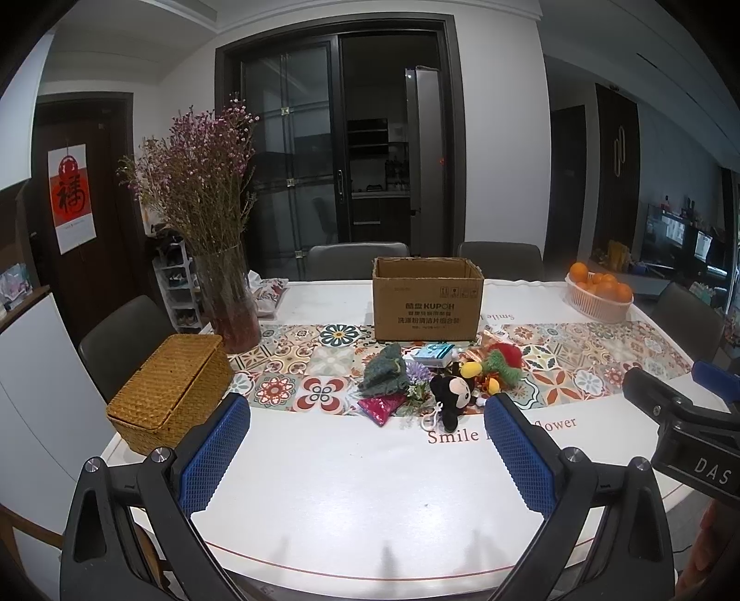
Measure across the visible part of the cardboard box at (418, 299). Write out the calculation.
Real size ~ 22.9 cm
Edge pixels: (373, 299), (481, 299)
Size in pixels = 481 - 373 = 108 px
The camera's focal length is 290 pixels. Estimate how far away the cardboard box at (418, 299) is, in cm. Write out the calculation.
Depth = focal length * real size / size in pixels = 290 * 22.9 / 108 = 61.5 cm
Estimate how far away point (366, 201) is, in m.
3.43
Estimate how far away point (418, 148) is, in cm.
163.2
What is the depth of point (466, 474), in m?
0.34
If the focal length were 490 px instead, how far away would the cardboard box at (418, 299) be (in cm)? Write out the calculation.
Depth = focal length * real size / size in pixels = 490 * 22.9 / 108 = 103.9 cm
